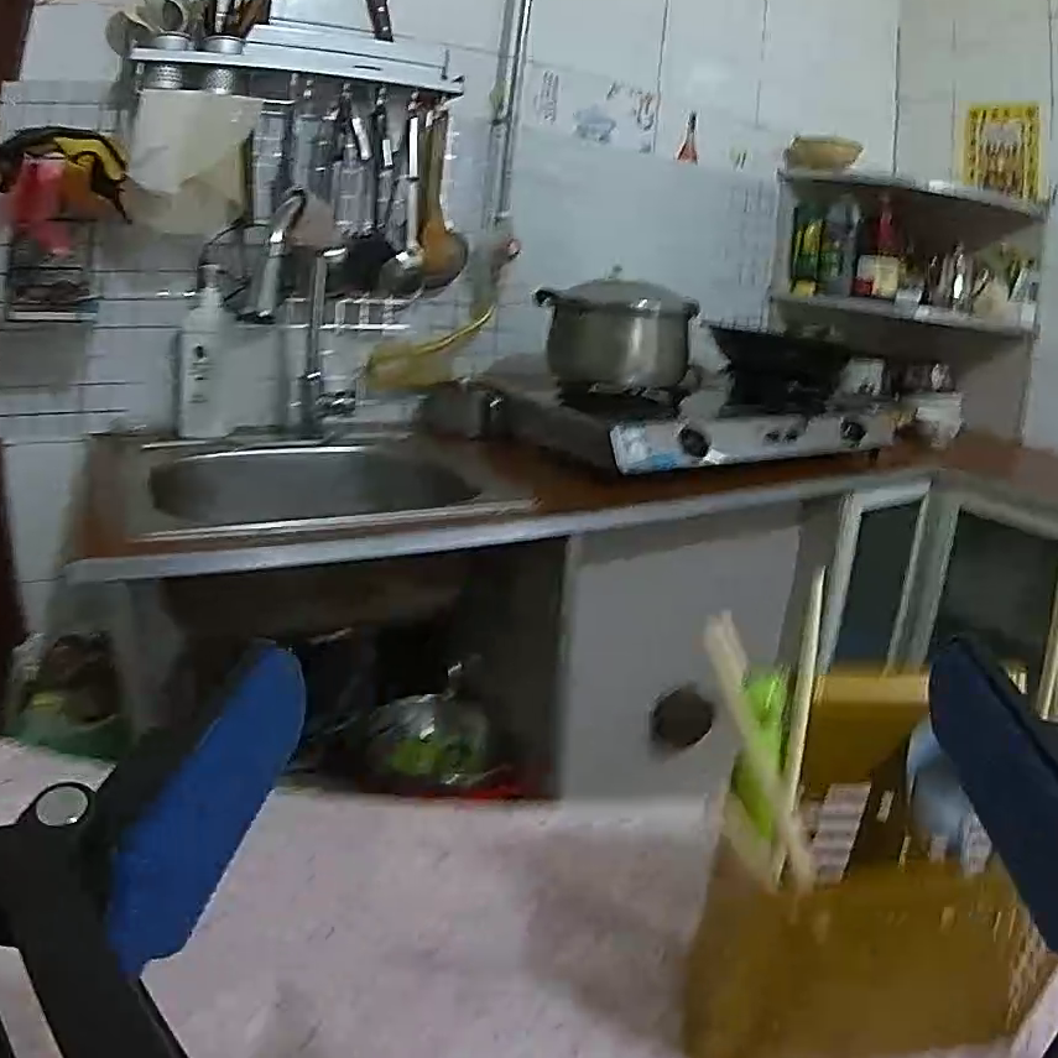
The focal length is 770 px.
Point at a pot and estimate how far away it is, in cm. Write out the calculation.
Location: (620, 339)
Endpoints: (547, 335), (690, 344)
Apparent size = sqrt((690 - 547)**2 + (344 - 335)**2) = 143 px
Actual size ~ 23.9 cm
Depth = focal length * actual size / apparent size = 770 * 23.9 / 143 = 128.7 cm
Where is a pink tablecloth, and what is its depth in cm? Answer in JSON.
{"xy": [428, 1032], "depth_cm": 24.4}
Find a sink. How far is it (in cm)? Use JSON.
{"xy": [311, 488], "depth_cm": 99.4}
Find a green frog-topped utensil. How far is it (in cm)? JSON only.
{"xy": [762, 735], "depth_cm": 26.4}
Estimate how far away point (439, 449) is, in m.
1.241
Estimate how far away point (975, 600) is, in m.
1.471
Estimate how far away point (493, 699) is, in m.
1.196
